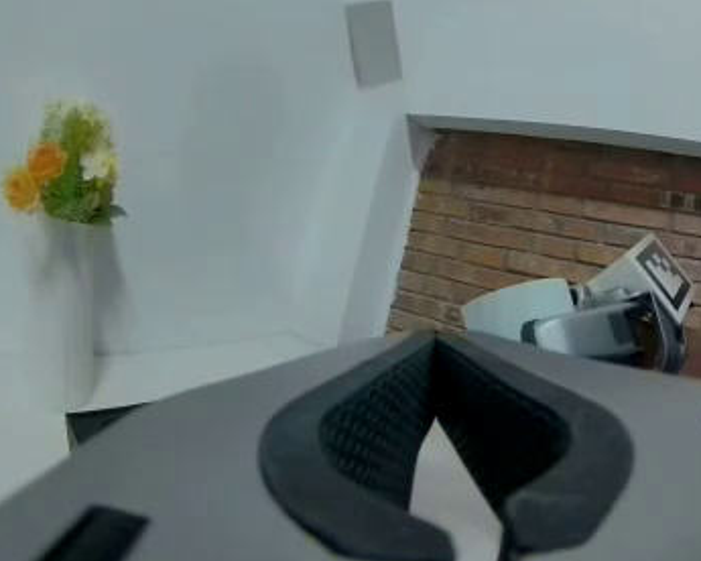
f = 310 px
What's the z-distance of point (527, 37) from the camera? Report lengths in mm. 516mm
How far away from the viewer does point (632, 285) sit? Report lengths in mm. 171mm
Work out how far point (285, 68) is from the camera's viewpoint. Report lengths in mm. 561mm
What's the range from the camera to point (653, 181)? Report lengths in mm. 493mm
